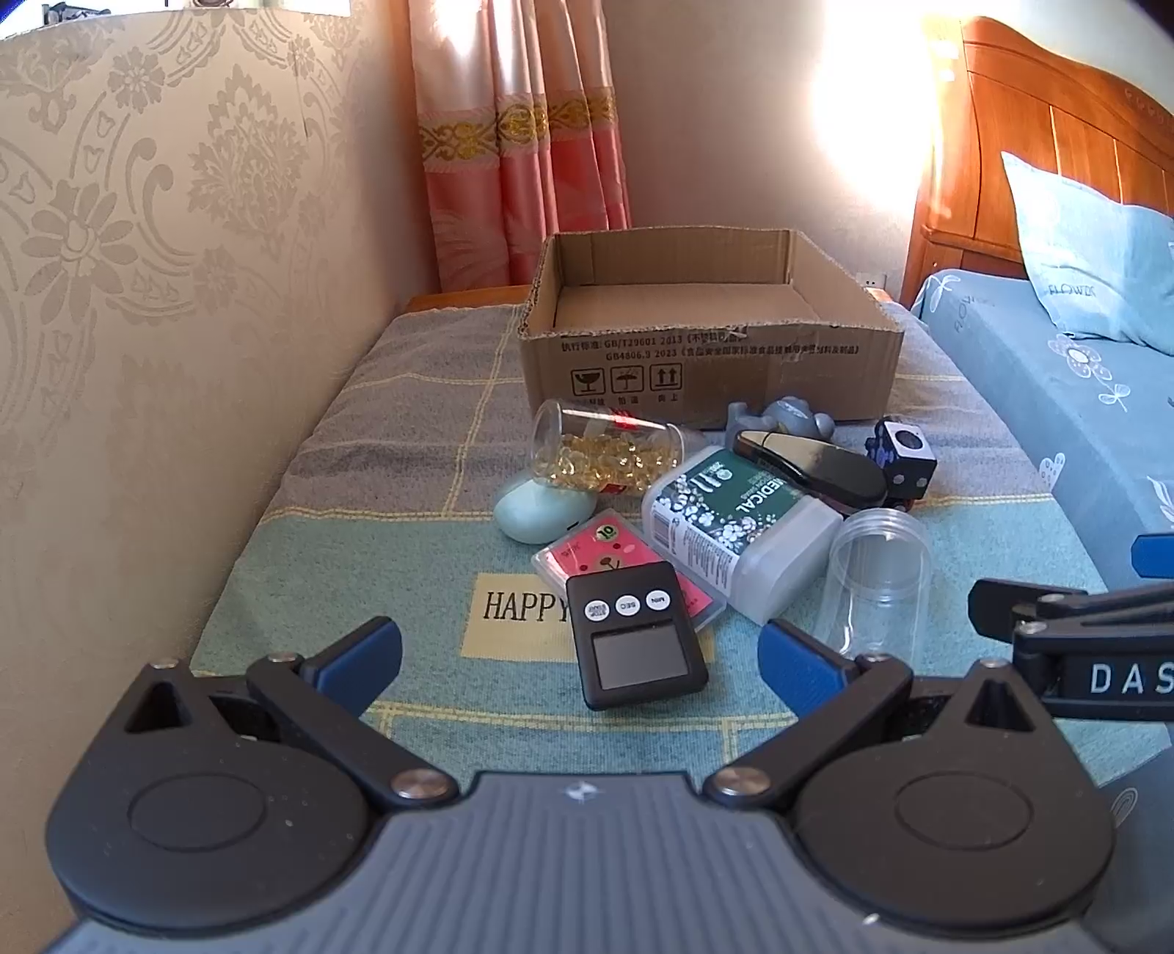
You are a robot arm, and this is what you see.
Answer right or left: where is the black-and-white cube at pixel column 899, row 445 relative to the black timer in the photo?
right

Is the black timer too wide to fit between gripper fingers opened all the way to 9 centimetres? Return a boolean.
false

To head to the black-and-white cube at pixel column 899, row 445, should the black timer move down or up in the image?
up

